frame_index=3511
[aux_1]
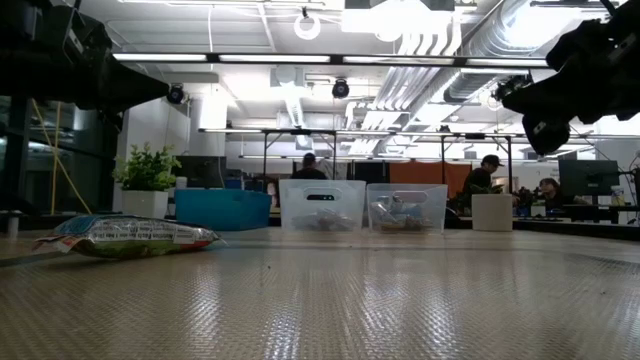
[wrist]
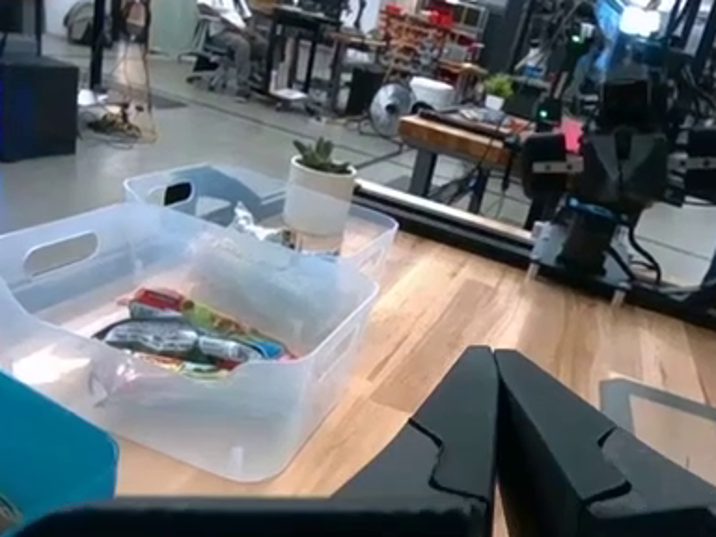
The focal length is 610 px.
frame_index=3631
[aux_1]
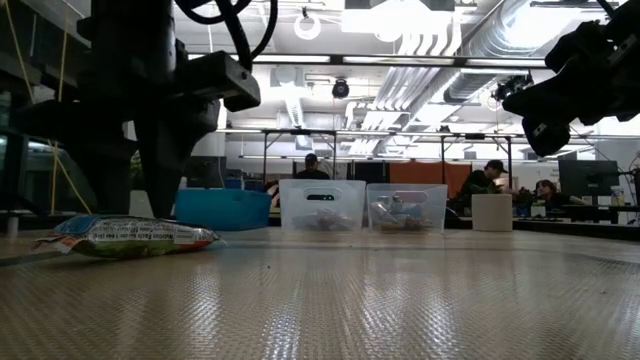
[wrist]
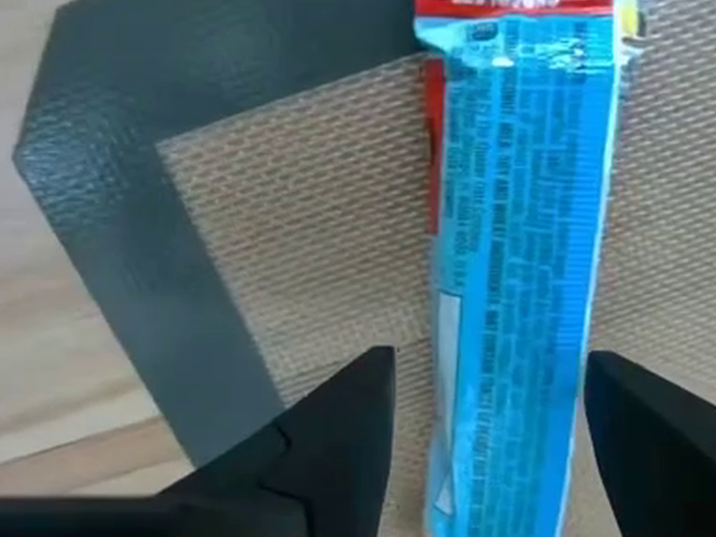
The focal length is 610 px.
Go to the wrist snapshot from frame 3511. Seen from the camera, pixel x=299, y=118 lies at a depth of 496 cm.
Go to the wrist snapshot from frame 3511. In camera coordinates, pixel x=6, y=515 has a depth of 26 cm.
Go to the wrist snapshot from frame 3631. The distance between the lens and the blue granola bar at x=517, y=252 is 10 cm.
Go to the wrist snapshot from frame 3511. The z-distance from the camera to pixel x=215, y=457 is 34 cm.
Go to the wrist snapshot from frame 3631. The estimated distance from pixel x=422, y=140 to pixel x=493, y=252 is 3 cm.
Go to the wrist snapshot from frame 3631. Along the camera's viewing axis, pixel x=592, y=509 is 16 cm out.
